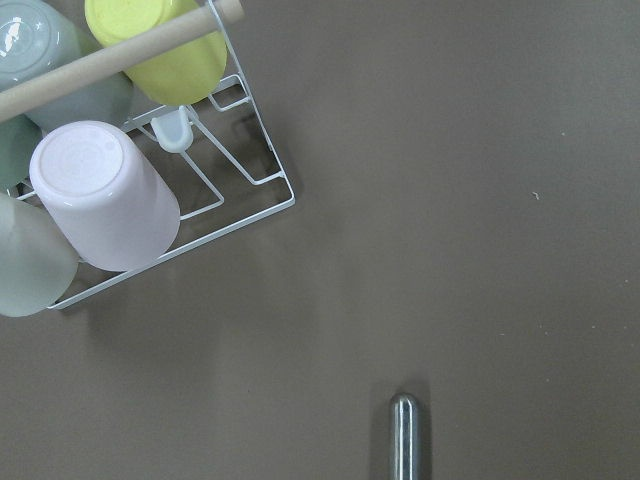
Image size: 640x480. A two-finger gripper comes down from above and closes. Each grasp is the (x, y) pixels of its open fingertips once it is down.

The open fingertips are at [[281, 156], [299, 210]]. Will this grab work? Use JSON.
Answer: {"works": false, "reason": "slips"}

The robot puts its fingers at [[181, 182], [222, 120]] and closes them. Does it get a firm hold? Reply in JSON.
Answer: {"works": true}

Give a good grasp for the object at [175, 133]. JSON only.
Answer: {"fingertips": [[175, 182], [200, 106]]}

